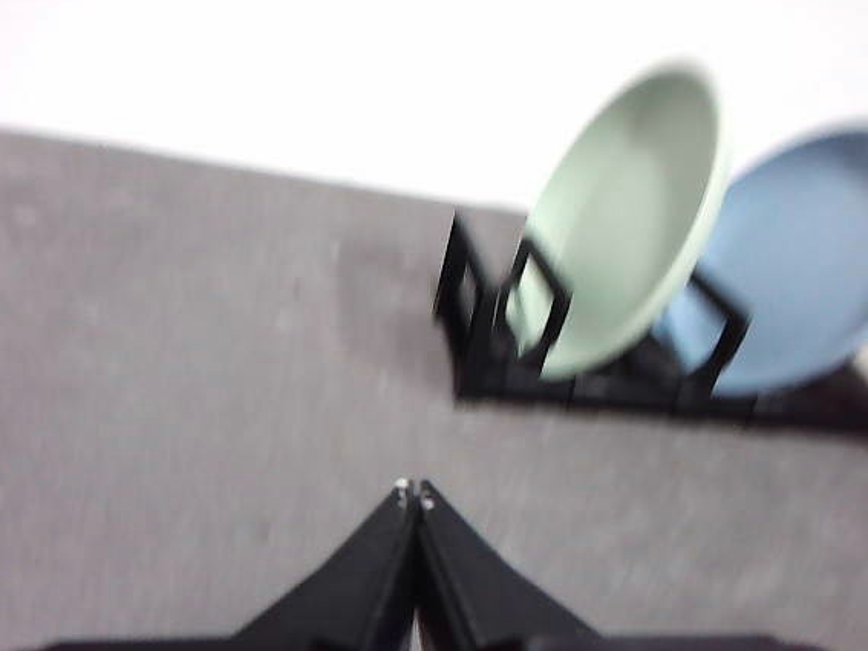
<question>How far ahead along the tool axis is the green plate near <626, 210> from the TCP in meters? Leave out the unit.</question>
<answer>0.358</answer>
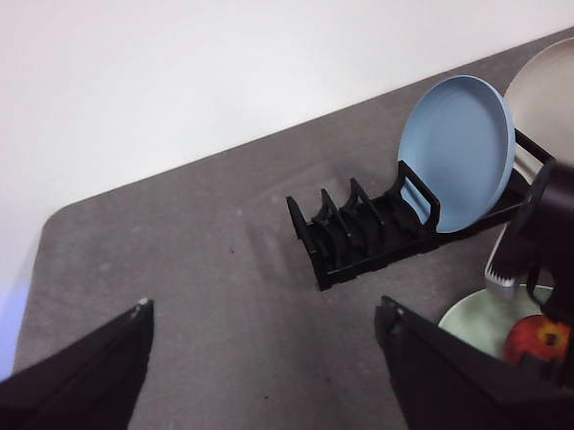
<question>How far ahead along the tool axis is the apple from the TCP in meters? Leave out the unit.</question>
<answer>0.262</answer>
